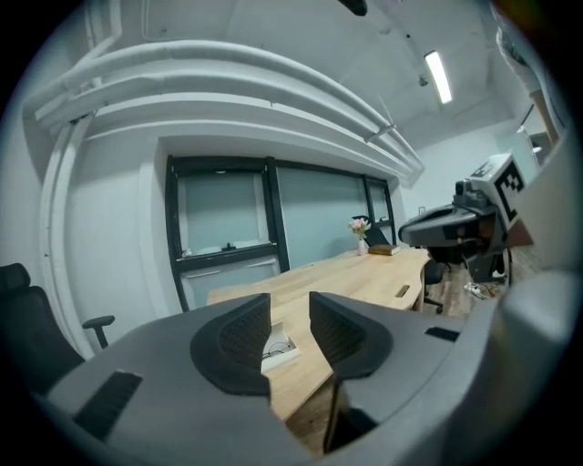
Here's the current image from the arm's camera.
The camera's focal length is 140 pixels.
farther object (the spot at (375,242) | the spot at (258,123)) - The spot at (375,242)
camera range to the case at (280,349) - 0.29 metres
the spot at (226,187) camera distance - 1.11 metres
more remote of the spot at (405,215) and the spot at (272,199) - The spot at (405,215)
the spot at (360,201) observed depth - 2.06 metres
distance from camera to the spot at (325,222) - 1.64 metres
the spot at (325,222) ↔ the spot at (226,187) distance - 1.16 metres
